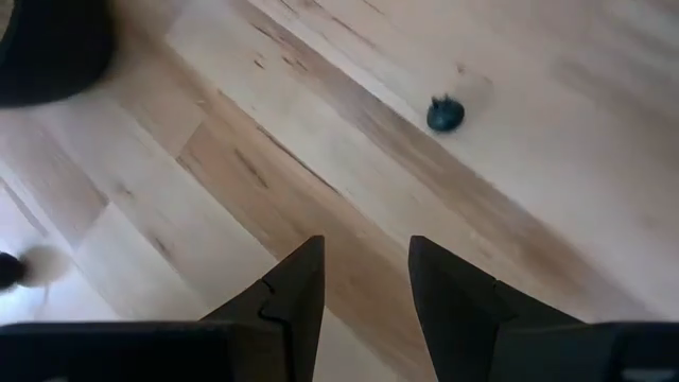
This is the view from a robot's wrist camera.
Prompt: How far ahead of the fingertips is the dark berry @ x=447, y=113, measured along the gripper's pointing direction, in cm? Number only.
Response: 4

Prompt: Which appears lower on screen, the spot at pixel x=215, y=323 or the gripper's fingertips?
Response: the spot at pixel x=215, y=323

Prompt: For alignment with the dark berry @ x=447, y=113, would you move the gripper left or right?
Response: right

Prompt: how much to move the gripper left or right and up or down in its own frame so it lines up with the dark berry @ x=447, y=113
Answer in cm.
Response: right by 3, then up by 4

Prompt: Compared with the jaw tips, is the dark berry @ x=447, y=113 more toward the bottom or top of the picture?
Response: top

